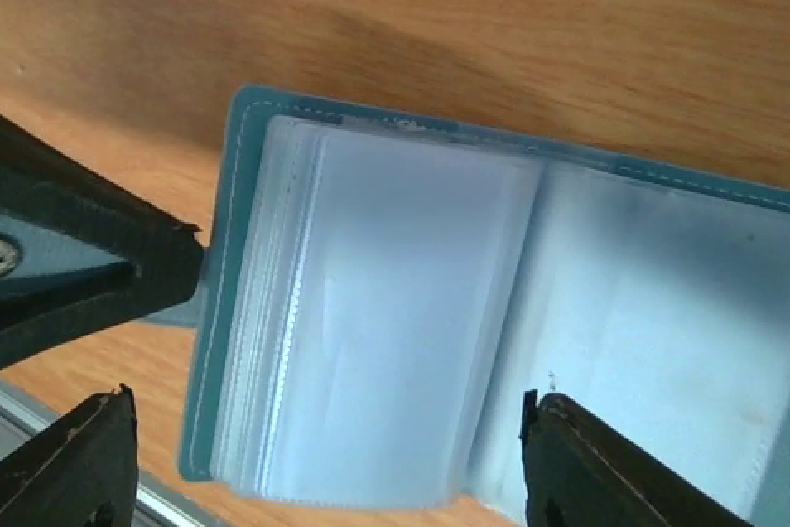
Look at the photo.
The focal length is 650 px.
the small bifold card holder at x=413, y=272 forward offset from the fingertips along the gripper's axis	2 inches.
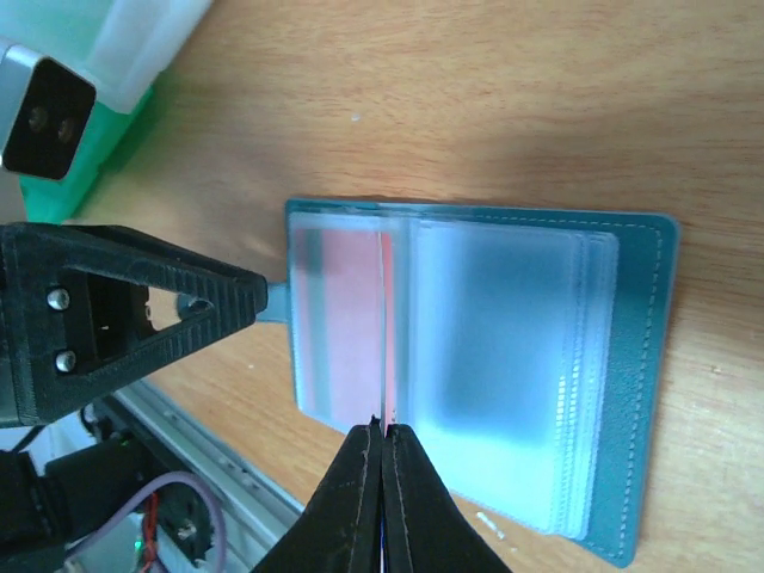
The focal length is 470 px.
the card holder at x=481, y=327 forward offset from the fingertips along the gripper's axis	2 inches.
